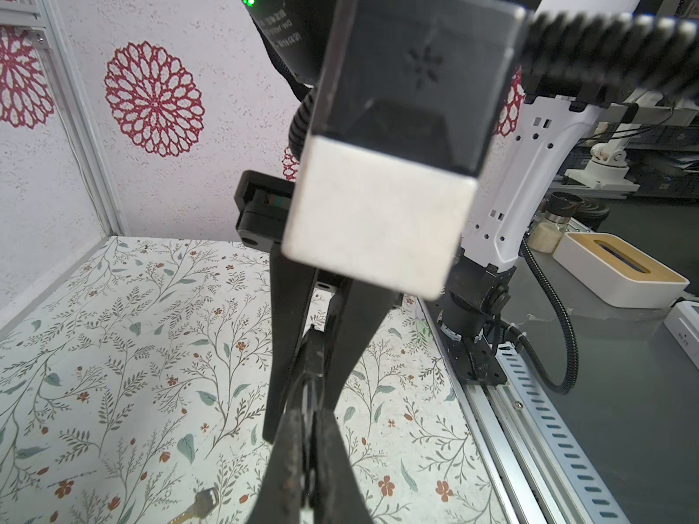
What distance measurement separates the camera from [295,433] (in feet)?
0.262

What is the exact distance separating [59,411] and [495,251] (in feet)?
1.989

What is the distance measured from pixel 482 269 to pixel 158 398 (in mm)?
477

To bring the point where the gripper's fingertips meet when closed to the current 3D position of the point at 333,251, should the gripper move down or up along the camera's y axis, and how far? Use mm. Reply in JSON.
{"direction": "up", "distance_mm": 52}

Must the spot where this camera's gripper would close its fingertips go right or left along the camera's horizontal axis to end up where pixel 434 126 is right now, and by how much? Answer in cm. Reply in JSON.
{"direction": "right", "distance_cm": 2.8}

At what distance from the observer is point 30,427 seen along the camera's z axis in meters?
0.311

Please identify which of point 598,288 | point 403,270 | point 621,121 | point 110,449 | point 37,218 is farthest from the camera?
point 598,288

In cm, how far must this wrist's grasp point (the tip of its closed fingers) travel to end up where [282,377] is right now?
3.1

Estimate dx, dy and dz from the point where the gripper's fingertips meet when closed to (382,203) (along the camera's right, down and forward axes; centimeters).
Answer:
(2.0, -6.0, -4.1)

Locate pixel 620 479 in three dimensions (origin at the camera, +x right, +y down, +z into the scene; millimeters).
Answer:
(308, 235, 394)

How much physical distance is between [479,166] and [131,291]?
0.640 metres

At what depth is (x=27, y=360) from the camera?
14.69 inches

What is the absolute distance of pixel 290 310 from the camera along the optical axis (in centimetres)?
11.8

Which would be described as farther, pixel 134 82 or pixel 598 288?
pixel 598 288

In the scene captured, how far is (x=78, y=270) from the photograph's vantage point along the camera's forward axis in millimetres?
535

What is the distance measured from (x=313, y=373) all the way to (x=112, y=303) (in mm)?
565

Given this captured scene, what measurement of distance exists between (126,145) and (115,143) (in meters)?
0.026

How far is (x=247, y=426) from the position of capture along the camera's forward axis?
0.361m

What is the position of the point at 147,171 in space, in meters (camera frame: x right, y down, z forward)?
(-0.483, -0.203, 0.639)

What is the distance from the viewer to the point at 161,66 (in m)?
0.537

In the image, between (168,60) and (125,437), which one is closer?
(125,437)

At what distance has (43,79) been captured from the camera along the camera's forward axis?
0.485 m

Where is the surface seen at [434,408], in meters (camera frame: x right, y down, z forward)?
(0.112, 0.189, 0.425)

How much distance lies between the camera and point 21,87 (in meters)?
0.446

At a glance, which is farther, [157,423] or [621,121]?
[621,121]

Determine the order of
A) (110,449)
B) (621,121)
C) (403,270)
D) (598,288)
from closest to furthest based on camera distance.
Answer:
(403,270), (110,449), (621,121), (598,288)

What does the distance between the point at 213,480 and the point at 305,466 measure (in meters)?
0.329
